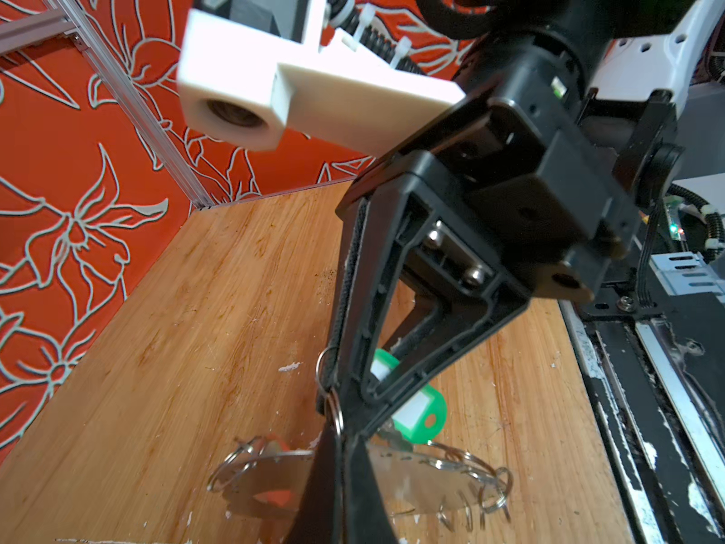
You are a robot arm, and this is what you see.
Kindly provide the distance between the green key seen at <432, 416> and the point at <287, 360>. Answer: Around 282mm
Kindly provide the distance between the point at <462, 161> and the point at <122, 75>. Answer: Around 818mm
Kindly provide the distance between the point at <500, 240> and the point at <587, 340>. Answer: Around 265mm
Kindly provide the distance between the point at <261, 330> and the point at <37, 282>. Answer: Around 411mm
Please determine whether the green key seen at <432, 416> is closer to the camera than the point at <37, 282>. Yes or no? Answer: Yes
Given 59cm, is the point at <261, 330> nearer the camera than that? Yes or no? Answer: Yes
